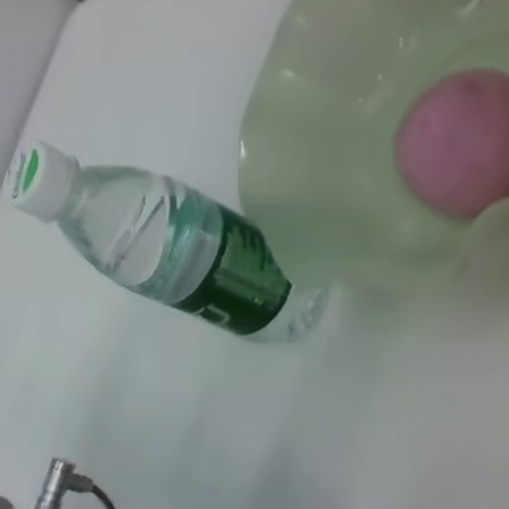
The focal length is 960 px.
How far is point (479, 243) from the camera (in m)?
0.452
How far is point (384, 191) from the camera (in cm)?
49.7
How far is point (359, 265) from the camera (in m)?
0.434
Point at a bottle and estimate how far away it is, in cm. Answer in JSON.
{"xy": [162, 251], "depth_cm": 45.3}
